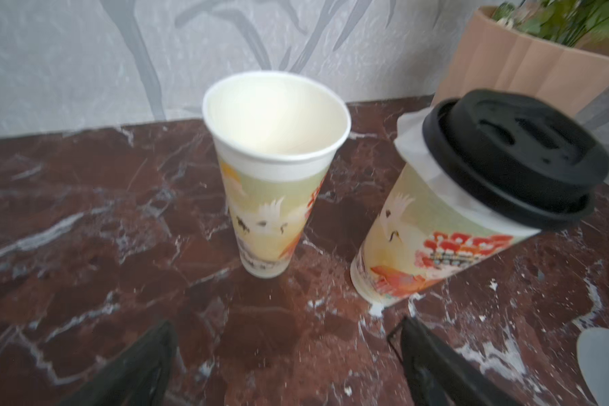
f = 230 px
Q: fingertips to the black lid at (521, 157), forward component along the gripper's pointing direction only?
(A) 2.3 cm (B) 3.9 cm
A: B
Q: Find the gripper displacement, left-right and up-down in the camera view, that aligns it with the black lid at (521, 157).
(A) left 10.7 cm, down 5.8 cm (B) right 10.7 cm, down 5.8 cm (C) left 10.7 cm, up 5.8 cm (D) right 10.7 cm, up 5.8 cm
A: D
